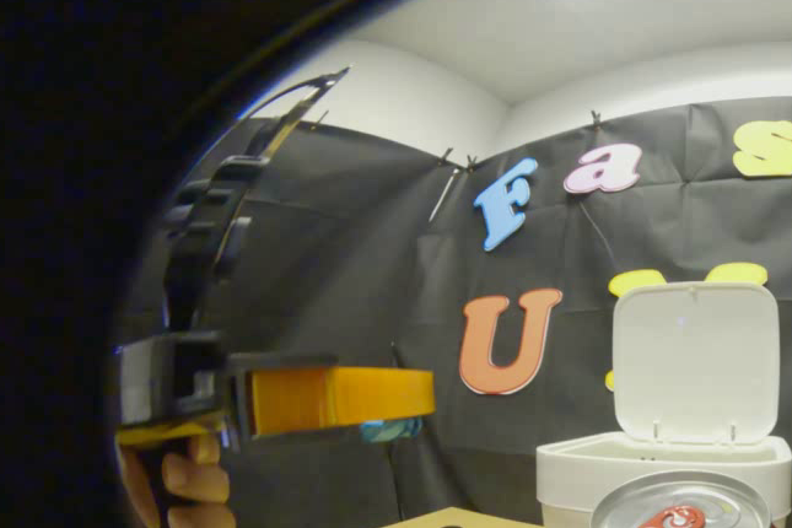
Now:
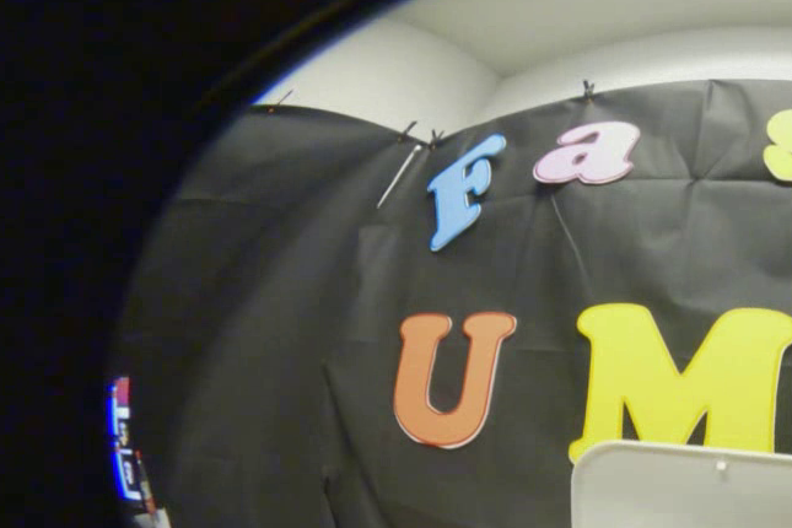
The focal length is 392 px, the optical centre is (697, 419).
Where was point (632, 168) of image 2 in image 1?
[639, 178]
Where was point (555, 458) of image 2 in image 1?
[596, 387]
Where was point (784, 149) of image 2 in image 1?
[748, 153]
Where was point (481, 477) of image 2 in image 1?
[536, 411]
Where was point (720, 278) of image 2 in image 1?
[709, 247]
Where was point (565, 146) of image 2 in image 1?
[585, 165]
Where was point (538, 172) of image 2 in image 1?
[567, 186]
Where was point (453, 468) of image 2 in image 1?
[511, 411]
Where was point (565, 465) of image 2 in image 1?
[605, 392]
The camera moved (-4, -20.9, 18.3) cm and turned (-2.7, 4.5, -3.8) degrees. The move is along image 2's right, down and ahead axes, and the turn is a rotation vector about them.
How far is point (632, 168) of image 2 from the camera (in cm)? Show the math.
Same point in image 1: (639, 178)
Lens distortion: too large to triangulate
Estimated depth ≈ 61.6 cm
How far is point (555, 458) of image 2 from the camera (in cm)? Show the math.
Same point in image 1: (596, 387)
Lens distortion: too large to triangulate
Estimated depth ≈ 62.7 cm
